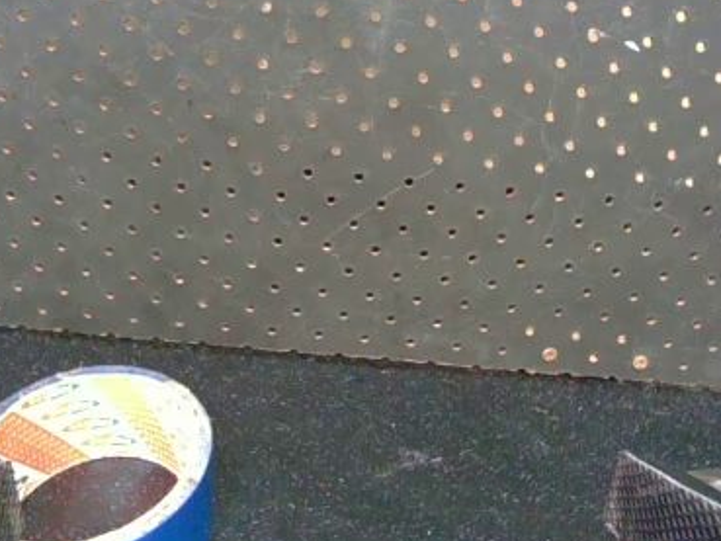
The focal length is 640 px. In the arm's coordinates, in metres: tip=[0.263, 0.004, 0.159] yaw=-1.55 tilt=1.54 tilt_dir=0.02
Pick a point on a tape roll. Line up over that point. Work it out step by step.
Tape roll: pixel (104, 413)
Spot straight below the gripper: below the picture
Error right in the picture ≈ -0.082 m
Error up in the picture ≈ 0.131 m
Picture right, in the arm's axes = (cos(yaw), sin(yaw)) = (cos(-1.55), sin(-1.55)) = (0.021, -1.000)
Picture up, in the arm's axes = (-sin(yaw), cos(yaw)) = (1.000, 0.021)
Move = error right × picture right + error up × picture up = -0.082 × (0.021, -1.000) + 0.131 × (1.000, 0.021) = (0.129, 0.085) m
Goal = tip + move = (0.263, 0.004) + (0.129, 0.085) = (0.392, 0.089) m
Length of the move = √(0.129² + 0.085²) = 0.154 m
Lined up to begin with (within 0.02 m)? 0.154 ≥ 0.02, so no
